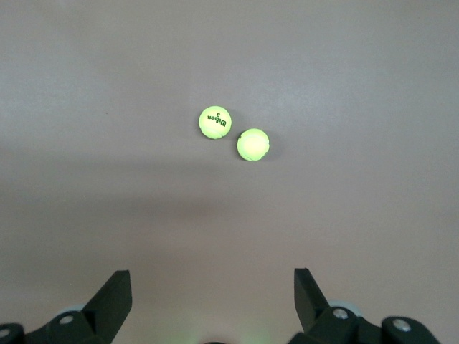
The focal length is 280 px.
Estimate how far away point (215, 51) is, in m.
0.592
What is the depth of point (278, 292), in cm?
68.3
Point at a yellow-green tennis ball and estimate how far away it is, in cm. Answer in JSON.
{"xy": [214, 118], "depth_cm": 55.8}
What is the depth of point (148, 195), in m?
0.656
